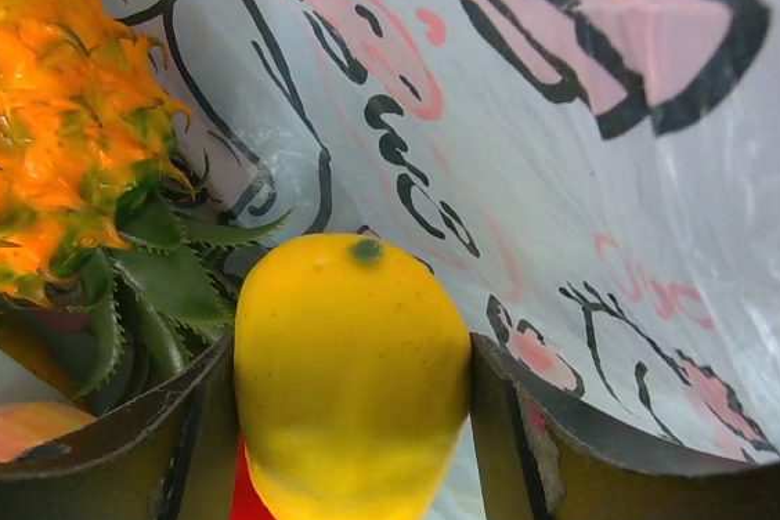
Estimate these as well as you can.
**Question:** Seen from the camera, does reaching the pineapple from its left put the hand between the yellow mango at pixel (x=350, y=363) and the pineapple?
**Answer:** no

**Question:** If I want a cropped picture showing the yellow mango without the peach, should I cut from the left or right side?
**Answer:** left

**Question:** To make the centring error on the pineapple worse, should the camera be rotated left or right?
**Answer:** right

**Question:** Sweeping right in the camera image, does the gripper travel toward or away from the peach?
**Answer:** away from

